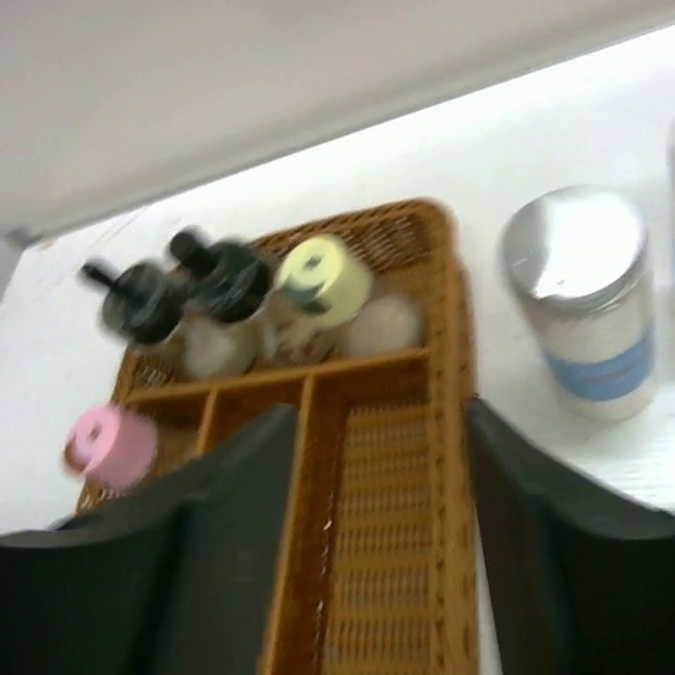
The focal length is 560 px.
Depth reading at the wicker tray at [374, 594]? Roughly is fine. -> approximately 339 millimetres
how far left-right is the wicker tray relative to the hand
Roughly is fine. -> 9 millimetres left
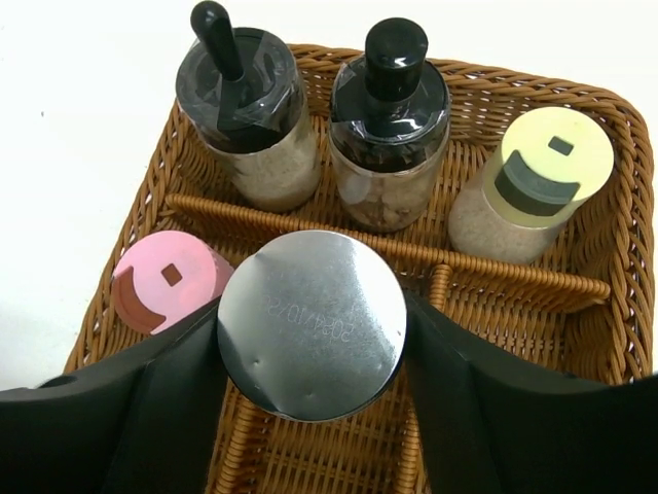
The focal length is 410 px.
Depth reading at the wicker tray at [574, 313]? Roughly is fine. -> approximately 245 millimetres
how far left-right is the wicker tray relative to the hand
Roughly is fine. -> 154 millimetres right
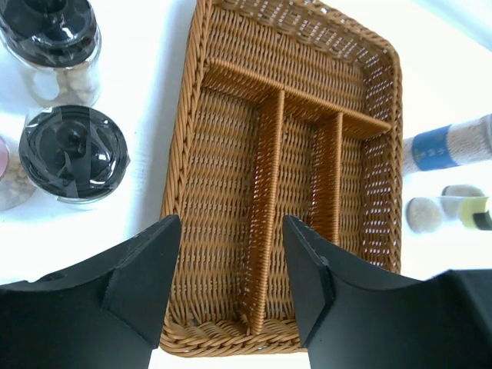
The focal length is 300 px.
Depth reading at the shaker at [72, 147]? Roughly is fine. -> approximately 183 millimetres
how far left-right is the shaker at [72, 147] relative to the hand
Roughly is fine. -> 99 millimetres left
